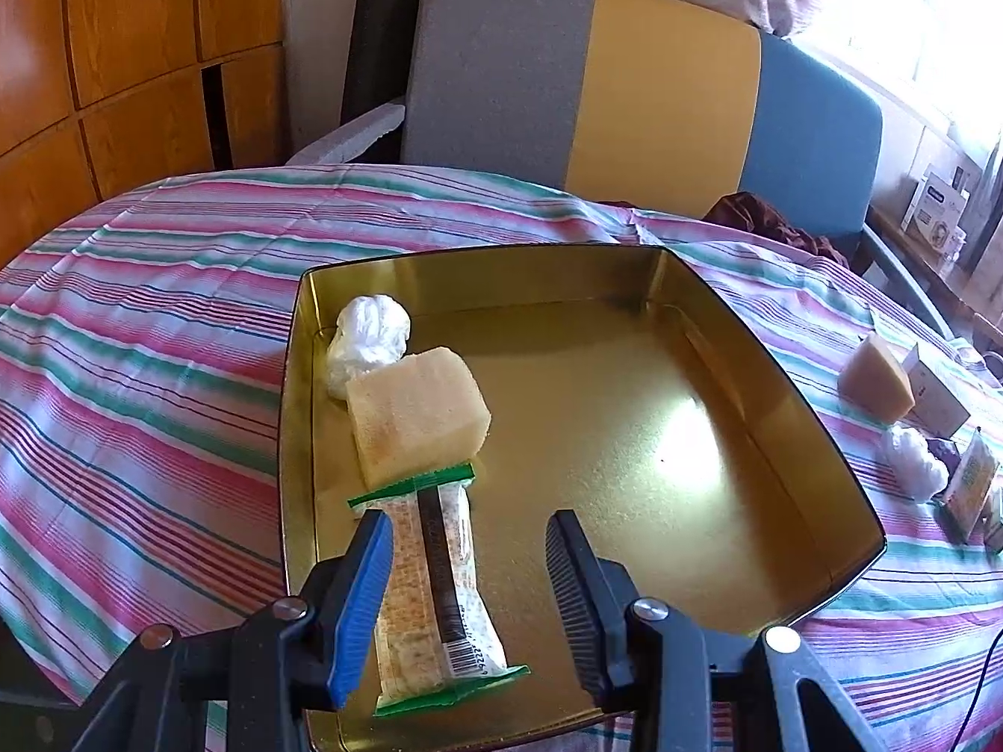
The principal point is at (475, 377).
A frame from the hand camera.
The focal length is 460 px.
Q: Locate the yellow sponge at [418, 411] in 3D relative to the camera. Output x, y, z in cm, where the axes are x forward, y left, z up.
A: [22.3, 2.4, -0.6]
